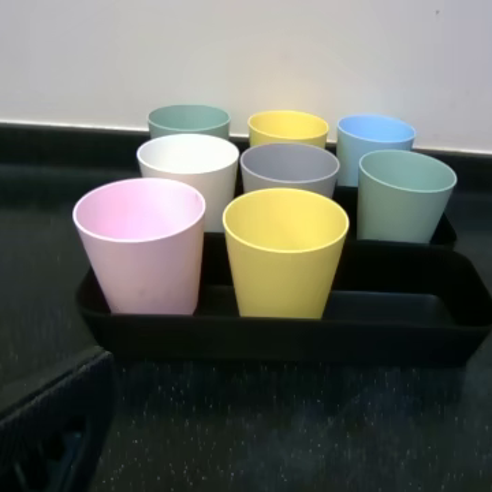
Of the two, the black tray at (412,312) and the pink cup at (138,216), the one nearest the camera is the pink cup.
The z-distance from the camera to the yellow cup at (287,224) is two hundred ninety-six millimetres.
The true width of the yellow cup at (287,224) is sixty-four millimetres.
